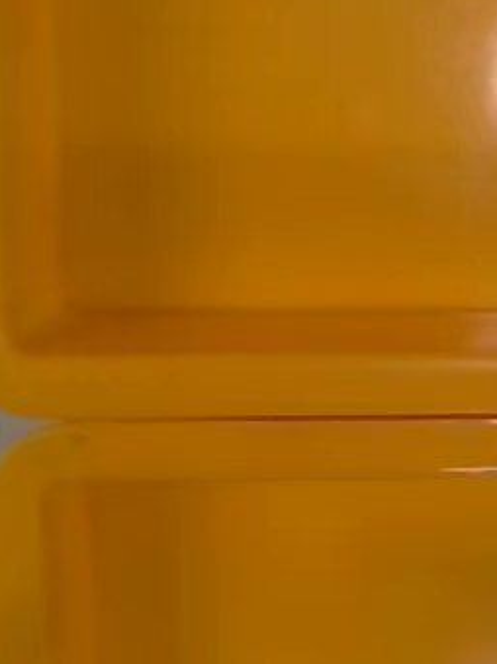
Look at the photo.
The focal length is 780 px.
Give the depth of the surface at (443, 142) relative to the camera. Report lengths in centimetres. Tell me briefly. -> The z-distance from the camera to the surface at (443, 142) is 24.7 cm.
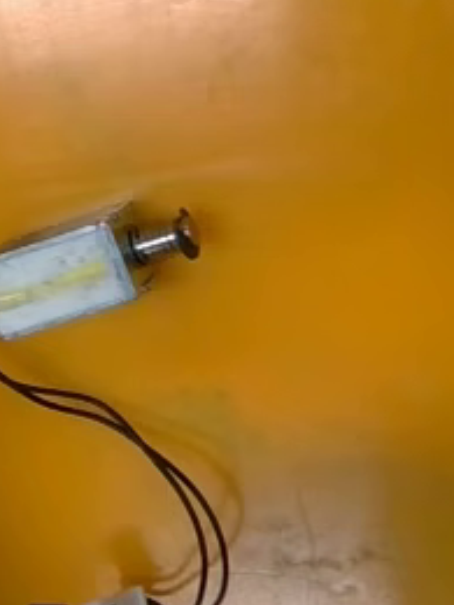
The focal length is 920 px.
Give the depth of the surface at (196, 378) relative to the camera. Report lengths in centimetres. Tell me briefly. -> The z-distance from the camera to the surface at (196, 378) is 13.2 cm.
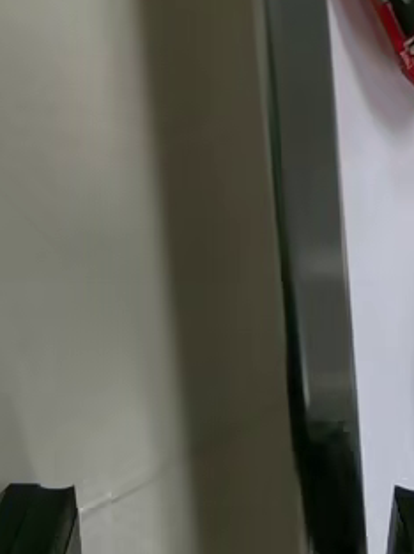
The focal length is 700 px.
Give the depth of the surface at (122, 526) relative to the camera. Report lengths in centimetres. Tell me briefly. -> The z-distance from the camera to the surface at (122, 526) is 12.7 cm.
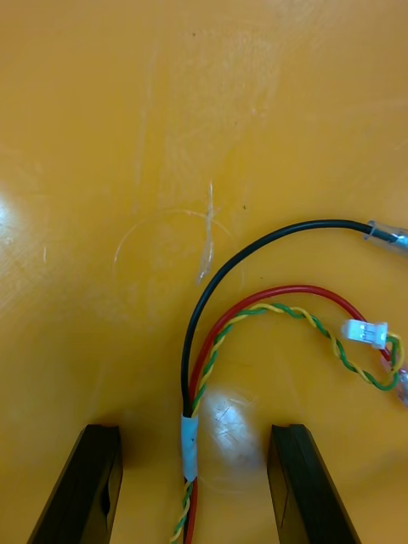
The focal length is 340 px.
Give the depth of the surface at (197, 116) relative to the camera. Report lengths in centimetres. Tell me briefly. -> The z-distance from the camera to the surface at (197, 116) is 7.1 cm.
